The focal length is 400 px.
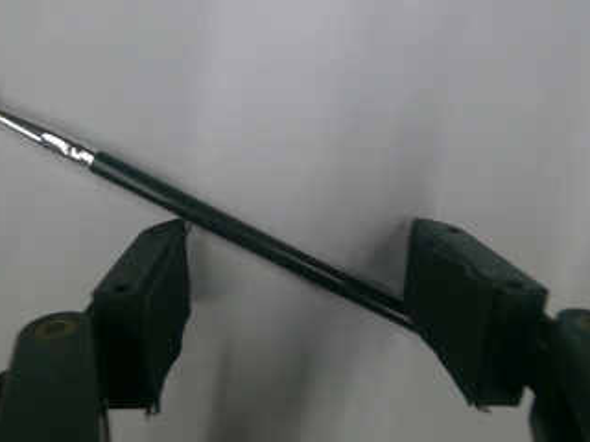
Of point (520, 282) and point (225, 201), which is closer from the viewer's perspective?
point (520, 282)

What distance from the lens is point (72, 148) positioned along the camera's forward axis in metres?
0.10

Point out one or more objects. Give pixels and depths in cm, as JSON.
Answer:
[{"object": "spoolie brush", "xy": [152, 190], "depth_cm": 9.9}]

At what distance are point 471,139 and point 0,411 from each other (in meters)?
0.11

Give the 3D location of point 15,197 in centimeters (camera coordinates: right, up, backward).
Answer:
(-7.2, 0.6, -9.7)

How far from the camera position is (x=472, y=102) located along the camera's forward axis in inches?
4.05

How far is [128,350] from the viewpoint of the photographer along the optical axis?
61mm

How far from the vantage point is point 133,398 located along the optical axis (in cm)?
6.3

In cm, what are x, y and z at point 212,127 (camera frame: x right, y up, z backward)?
(-2.1, 2.3, -9.9)

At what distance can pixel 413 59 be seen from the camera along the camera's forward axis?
10.0cm

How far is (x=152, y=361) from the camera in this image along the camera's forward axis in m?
0.06

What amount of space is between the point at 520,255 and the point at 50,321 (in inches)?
4.32

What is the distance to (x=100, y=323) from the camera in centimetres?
6.0

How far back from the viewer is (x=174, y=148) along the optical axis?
0.323ft

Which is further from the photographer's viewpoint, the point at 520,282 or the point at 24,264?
the point at 24,264

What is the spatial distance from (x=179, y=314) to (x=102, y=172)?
0.04m

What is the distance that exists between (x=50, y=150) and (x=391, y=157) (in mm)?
86
